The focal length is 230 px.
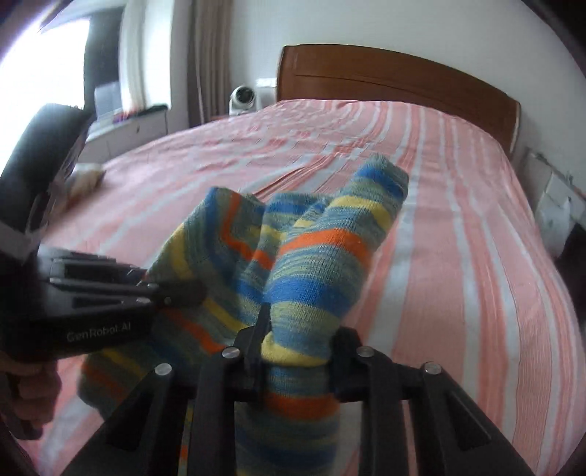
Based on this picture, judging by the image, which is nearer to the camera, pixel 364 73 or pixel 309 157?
pixel 309 157

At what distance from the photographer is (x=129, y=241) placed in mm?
251

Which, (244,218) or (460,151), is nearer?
(244,218)

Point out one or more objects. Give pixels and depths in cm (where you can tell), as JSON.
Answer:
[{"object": "patterned cushion", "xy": [86, 175]}, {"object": "sweater", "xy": [318, 256]}, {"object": "brown wooden headboard", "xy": [384, 80], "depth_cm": 105.3}]

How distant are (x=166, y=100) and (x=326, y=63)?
56.40 inches

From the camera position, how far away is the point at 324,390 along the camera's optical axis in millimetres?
76

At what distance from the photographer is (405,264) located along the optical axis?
10.30 inches

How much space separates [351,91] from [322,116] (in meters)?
0.495

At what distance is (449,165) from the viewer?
680 millimetres

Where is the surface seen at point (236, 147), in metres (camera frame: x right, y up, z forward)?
(-0.151, 0.265, 0.539)

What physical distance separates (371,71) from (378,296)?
149.9cm

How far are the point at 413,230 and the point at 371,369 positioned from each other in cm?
30.6

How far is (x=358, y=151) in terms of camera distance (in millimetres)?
592

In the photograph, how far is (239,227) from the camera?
0.567 ft

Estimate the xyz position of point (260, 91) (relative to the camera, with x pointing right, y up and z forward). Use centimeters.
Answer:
(-29.4, 137.0, 161.8)

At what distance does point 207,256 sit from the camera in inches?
6.05

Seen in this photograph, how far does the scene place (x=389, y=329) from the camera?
7.53 inches

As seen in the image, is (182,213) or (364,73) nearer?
(182,213)
